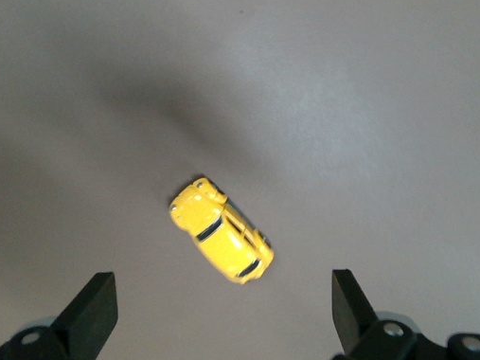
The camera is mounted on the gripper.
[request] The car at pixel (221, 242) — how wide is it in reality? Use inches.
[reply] approx. 1.8 inches
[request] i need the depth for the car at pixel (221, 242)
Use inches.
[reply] approx. 12.2 inches
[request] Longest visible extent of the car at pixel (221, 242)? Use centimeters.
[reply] approx. 10.3 centimeters
